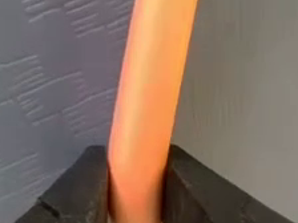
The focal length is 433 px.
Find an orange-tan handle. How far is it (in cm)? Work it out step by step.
Location: (160, 49)
Opposite edges: (124, 55), (184, 64)
Size in pixels = √((184 − 124)² + (64 − 55)²) = 61 px
True size ≈ 1.2 cm
Depth = focal length × true size ÷ size in pixels = 433 × 1.2 ÷ 61 = 8.5 cm
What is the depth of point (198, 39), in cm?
10.5
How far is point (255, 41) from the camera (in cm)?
11.1
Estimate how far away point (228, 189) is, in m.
0.080
